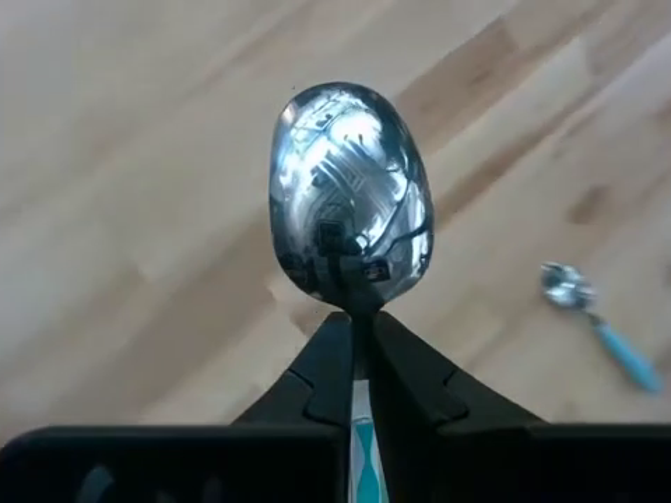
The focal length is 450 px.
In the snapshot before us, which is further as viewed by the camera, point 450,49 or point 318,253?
point 450,49

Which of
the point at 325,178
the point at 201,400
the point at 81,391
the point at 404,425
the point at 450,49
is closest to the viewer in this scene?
the point at 404,425

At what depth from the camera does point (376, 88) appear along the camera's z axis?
272 millimetres

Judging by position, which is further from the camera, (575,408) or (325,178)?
(575,408)

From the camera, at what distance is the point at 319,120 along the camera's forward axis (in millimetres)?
104

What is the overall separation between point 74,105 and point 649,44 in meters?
0.39

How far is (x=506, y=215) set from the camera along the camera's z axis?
312 millimetres

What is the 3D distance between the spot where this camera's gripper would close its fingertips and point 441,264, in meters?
0.20

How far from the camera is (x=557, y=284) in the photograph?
0.33 metres

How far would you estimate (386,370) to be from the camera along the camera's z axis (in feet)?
0.26

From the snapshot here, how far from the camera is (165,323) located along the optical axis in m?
0.24

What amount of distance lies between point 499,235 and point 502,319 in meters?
0.06

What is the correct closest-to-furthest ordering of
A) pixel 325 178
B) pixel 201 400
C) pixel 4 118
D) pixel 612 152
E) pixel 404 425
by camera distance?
pixel 404 425, pixel 325 178, pixel 4 118, pixel 201 400, pixel 612 152

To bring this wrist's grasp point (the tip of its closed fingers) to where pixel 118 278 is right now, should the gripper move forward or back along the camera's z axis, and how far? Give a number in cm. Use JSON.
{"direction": "forward", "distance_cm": 12.2}

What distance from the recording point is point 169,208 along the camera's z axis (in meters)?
0.24

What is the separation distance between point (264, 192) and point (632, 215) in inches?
11.27

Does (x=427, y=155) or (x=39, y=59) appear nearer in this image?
(x=39, y=59)

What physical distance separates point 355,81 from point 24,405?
0.820ft

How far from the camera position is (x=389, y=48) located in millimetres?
273

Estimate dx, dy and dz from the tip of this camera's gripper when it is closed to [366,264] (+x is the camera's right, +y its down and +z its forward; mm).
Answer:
(0, -17, -9)

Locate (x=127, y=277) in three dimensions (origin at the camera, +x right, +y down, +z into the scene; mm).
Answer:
(-109, 14, 233)

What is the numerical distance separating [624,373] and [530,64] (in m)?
0.25

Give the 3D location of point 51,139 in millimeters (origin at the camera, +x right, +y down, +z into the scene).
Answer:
(-139, -55, 215)

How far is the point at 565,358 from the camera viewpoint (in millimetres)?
342

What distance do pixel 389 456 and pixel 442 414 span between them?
0.96 inches

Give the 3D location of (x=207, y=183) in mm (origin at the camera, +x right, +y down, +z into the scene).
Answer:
(-69, -37, 243)

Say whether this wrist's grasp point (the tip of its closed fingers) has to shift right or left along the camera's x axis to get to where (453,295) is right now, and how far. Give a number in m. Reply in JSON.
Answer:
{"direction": "right", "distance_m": 0.072}
